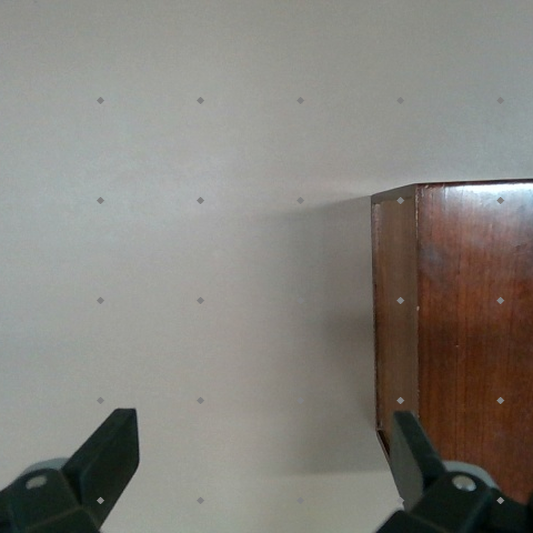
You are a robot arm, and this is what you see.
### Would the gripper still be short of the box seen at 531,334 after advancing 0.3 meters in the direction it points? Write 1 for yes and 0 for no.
0

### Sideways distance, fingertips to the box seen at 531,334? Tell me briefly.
My estimate is 0.236 meters right.

